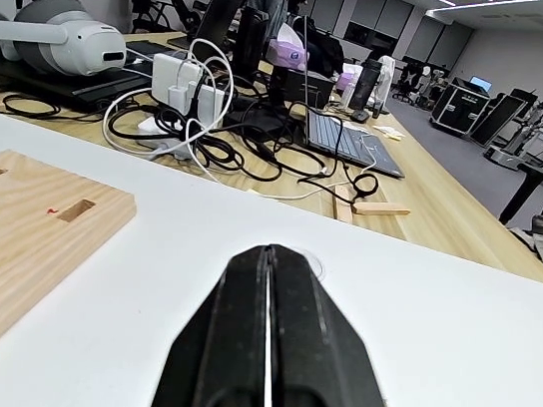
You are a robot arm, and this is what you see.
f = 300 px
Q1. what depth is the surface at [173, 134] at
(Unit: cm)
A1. about 45 centimetres

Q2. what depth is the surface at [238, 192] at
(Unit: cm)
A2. about 42 centimetres

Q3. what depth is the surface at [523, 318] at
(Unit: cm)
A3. about 36 centimetres

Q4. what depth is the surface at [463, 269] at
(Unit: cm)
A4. about 42 centimetres

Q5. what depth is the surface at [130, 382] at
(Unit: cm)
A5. about 18 centimetres

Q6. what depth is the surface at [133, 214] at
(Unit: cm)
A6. about 31 centimetres

